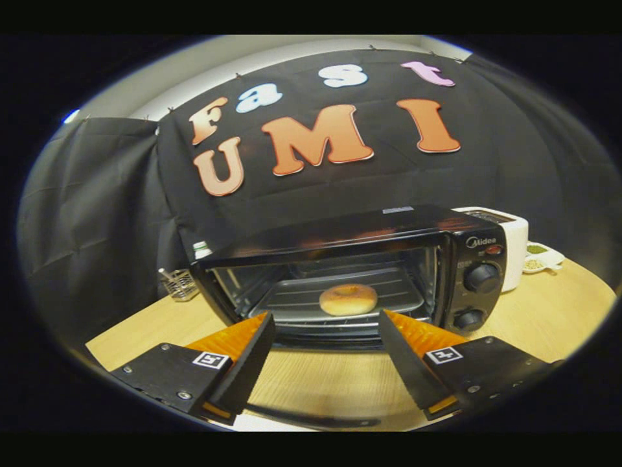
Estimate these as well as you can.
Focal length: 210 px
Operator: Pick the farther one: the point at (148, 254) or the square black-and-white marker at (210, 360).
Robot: point at (148, 254)
